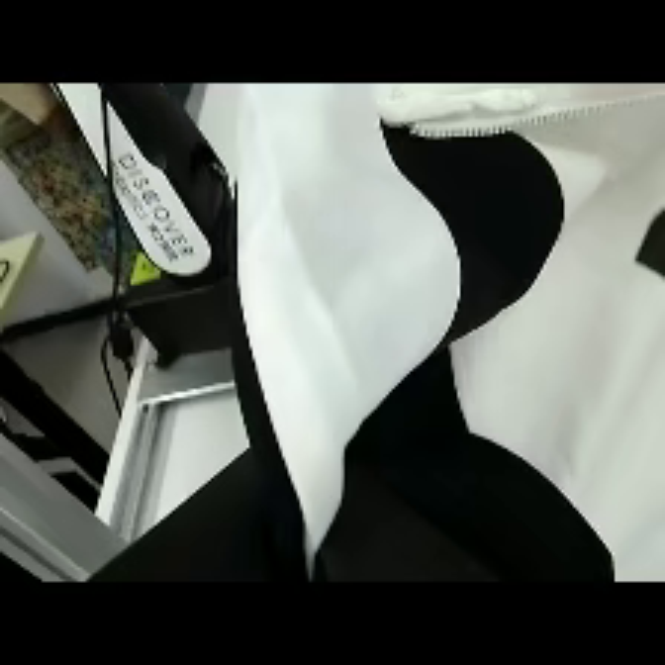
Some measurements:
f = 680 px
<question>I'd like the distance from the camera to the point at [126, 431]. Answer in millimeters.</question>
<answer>646 mm</answer>
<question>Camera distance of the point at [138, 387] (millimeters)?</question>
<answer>683 mm</answer>
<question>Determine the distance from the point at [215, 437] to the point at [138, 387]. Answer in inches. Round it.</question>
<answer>5 in</answer>
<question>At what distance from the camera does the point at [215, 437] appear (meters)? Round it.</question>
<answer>0.61 m</answer>
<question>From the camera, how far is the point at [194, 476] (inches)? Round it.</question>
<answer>23 in</answer>
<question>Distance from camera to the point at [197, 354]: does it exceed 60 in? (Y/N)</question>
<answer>N</answer>
